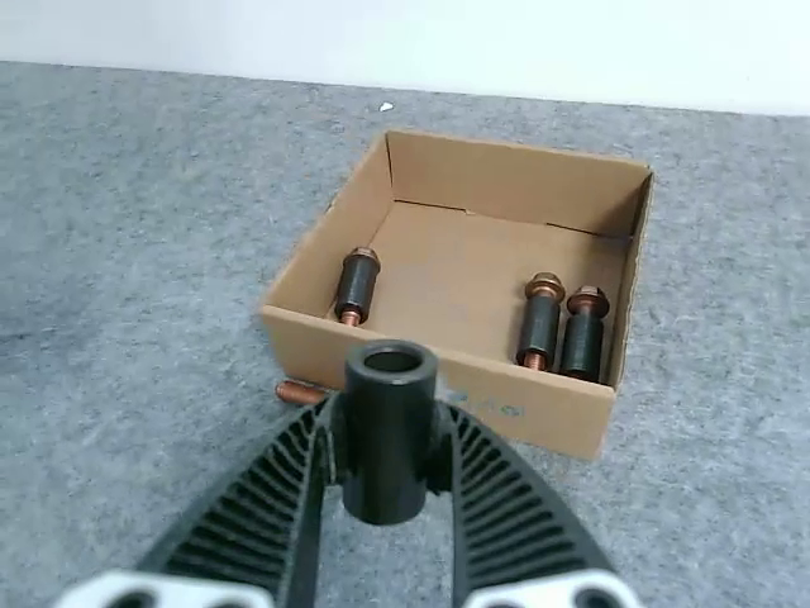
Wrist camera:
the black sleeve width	2.1 centimetres.
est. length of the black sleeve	3.7 centimetres.
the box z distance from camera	23.4 centimetres.
